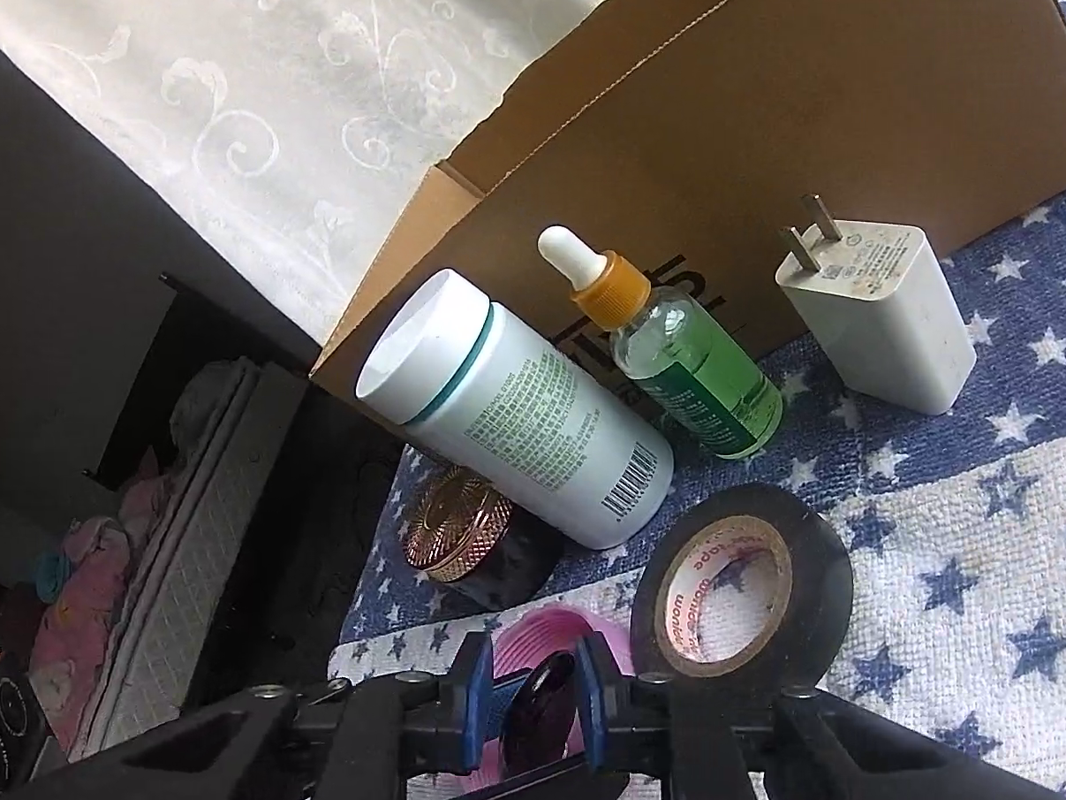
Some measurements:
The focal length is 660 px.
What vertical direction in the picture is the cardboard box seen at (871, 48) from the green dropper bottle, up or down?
up

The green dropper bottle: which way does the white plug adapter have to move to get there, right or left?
left

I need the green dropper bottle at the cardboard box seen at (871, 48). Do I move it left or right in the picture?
right

